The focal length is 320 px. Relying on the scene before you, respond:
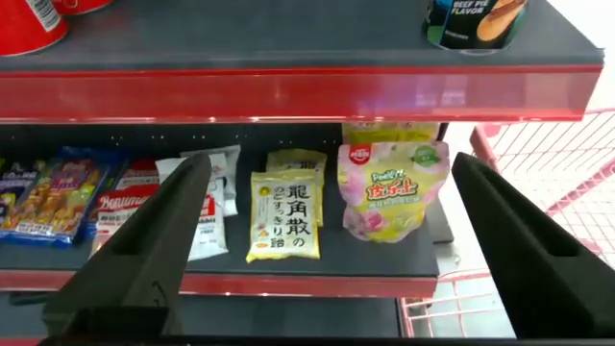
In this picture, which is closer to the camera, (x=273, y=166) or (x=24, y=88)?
(x=24, y=88)

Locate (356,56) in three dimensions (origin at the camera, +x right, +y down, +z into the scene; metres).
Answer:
(0.035, -0.082, 0.220)

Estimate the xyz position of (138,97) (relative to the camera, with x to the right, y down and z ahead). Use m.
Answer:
(-0.126, -0.057, 0.237)

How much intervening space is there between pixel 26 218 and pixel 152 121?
0.587 meters

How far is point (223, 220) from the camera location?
0.612 meters

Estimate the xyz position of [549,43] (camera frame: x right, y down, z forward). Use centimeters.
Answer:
(16.9, -9.0, 21.7)

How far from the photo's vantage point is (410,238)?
0.589 meters

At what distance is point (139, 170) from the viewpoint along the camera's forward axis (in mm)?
706

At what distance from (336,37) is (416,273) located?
0.452 meters

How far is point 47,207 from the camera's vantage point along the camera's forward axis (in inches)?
24.92

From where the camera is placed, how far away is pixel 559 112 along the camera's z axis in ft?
0.749

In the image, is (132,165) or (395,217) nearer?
(395,217)

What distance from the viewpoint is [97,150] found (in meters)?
0.724

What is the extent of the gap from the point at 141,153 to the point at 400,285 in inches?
25.20

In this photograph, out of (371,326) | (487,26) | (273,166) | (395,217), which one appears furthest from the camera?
(371,326)

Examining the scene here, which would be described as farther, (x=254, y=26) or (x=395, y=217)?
(x=395, y=217)

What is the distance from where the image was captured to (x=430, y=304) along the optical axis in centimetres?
98.7

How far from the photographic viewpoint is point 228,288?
22.56 inches

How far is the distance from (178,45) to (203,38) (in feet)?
0.064

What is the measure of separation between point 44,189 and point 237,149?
1.343 ft

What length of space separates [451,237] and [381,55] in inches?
44.00

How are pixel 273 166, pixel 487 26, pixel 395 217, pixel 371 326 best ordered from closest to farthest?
pixel 487 26
pixel 395 217
pixel 273 166
pixel 371 326

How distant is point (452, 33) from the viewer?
0.216 m
